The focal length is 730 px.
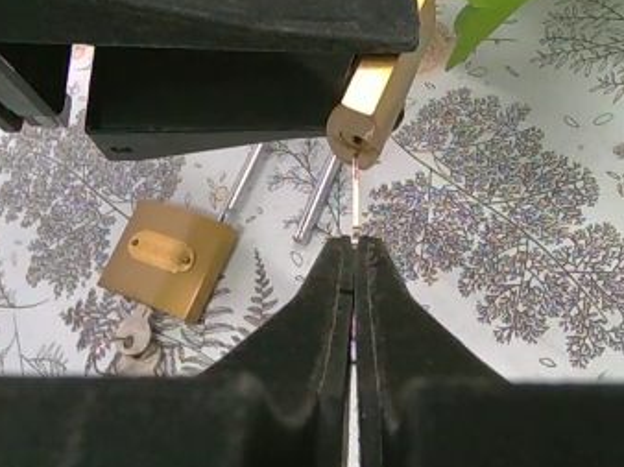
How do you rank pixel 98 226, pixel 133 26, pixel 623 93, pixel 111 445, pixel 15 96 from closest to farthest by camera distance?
pixel 111 445 < pixel 133 26 < pixel 15 96 < pixel 623 93 < pixel 98 226

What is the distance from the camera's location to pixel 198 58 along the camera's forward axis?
6.96 inches

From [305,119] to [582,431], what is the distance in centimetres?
14.2

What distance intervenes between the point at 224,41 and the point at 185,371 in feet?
0.694

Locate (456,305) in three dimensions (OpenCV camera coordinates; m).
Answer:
(0.054, 0.026, 0.270)

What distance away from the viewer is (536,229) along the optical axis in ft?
0.872

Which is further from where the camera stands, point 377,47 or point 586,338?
point 586,338

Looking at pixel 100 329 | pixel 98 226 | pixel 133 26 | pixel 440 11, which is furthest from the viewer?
pixel 98 226

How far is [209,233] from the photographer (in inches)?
12.74

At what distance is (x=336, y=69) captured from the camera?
169 millimetres

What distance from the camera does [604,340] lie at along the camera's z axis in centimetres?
24.0

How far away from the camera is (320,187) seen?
311 millimetres

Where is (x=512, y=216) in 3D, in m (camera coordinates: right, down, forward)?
(0.076, -0.006, 0.272)

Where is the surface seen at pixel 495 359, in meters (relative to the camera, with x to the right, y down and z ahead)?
(0.065, 0.044, 0.256)

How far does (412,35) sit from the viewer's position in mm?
133

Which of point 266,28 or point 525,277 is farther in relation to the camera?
point 525,277

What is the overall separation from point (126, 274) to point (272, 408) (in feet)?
0.998

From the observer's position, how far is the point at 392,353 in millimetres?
88

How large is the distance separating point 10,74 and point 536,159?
0.196 m

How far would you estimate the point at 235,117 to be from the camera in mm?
172

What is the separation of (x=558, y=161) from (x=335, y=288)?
7.31 inches
